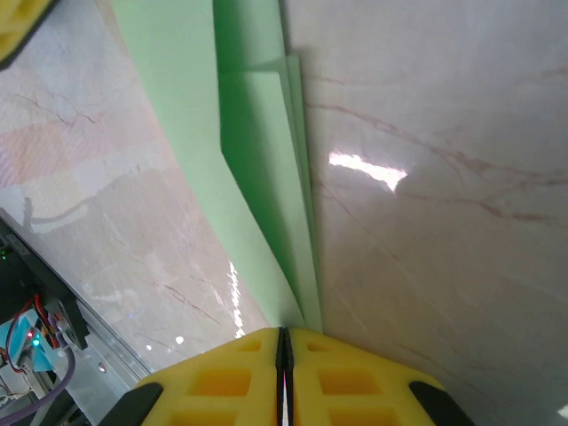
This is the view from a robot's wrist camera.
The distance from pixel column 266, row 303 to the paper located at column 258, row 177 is 35 millimeters.
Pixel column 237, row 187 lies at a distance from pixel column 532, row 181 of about 53 millimeters.
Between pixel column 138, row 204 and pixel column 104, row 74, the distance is 44 millimeters.
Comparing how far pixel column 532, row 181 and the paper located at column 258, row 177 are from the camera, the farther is the paper located at column 258, row 177.
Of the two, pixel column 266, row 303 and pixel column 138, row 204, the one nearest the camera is pixel column 266, row 303.
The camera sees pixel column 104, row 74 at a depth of 101 millimeters.
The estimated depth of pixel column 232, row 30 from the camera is 61 millimeters.
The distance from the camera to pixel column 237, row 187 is 77 millimeters.
